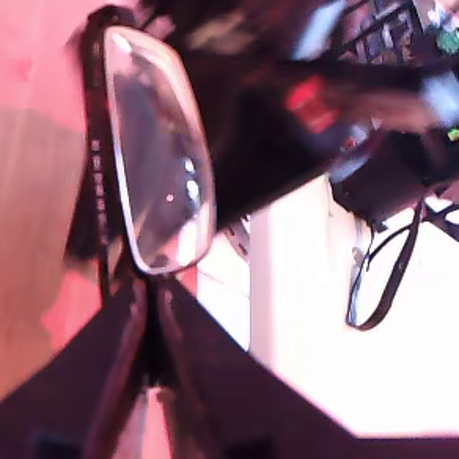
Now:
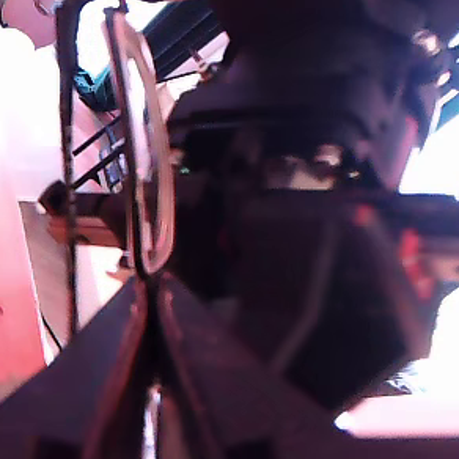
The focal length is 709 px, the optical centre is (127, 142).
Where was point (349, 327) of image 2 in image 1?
moved
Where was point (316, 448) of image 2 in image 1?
on the gripper
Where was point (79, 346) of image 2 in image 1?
on the gripper
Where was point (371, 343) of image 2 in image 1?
moved
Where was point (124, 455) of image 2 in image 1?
on the gripper
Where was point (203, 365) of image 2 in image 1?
on the gripper
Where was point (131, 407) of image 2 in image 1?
on the gripper
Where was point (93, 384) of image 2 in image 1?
on the gripper
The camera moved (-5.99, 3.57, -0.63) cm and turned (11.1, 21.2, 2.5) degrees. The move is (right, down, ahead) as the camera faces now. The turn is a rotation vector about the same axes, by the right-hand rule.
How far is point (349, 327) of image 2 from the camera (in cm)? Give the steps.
Same point in image 1: it moved, so can't triangulate
Depth by eye ≈ 16.4 cm
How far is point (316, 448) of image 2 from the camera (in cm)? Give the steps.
Same point in image 1: it moves with the camera, so can't triangulate
Depth by eye ≈ 5.6 cm
